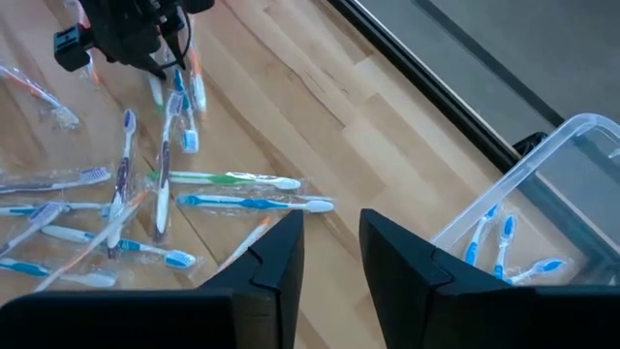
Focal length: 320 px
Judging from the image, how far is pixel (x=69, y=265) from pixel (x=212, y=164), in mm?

184 millimeters

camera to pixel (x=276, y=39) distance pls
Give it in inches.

18.4 inches

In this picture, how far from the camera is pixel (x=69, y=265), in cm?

33.3 centimeters

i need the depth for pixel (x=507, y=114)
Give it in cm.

149.5 centimeters

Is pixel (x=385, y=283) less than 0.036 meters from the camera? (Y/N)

N

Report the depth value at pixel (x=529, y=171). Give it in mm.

266 millimeters

